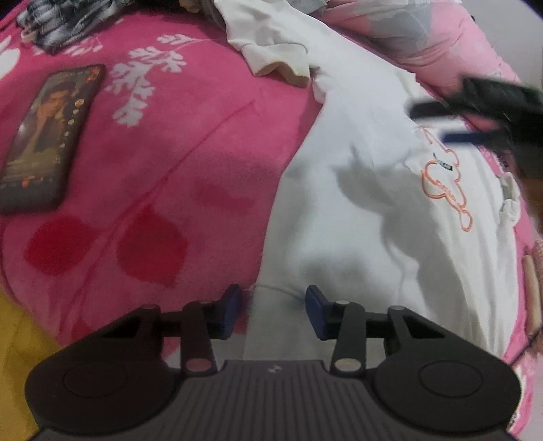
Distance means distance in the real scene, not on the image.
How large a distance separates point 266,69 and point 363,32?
323 millimetres

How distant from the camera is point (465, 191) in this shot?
1.106ft

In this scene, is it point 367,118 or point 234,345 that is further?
point 367,118

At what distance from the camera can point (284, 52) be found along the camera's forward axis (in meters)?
0.241

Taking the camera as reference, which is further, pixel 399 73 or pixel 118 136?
pixel 399 73

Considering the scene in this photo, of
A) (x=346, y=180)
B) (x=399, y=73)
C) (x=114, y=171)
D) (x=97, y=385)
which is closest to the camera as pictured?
(x=97, y=385)

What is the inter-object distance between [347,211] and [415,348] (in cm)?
16.9

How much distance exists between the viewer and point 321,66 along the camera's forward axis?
27.8cm

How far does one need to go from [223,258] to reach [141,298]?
61mm

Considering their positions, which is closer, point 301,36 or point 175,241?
point 175,241

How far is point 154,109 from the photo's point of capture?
18.1 centimetres

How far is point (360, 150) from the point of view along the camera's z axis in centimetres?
25.4

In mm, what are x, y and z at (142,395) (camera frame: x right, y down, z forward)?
(-30, 36, 47)

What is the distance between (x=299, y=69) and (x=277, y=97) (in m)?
0.053

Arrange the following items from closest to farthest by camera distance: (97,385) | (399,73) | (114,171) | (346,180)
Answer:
(97,385) < (114,171) < (346,180) < (399,73)

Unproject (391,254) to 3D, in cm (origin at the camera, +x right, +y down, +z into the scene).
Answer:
(11.3, 1.3, 22.5)

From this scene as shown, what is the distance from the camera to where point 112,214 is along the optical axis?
14.7cm

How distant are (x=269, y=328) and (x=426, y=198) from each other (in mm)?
252

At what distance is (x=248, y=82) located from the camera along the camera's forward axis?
23.3 cm

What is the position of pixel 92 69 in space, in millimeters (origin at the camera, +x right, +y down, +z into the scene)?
(-171, -164, 159)

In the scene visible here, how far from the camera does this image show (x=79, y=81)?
151mm

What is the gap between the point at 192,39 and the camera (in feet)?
0.747

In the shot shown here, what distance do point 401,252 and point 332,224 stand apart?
8.5 cm
